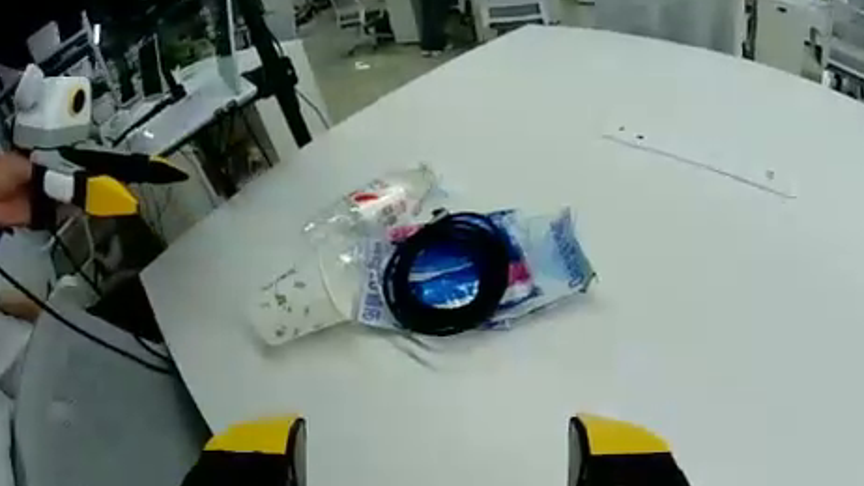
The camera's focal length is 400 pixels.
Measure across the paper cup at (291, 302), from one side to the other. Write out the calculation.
Real size: about 5.7 cm
Edge pixels: (278, 275), (307, 334)
Apparent size = sqrt((307 - 278)^2 + (334 - 275)^2) = 66 px
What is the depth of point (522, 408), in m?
0.26
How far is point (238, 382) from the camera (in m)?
0.33
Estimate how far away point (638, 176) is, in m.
0.42
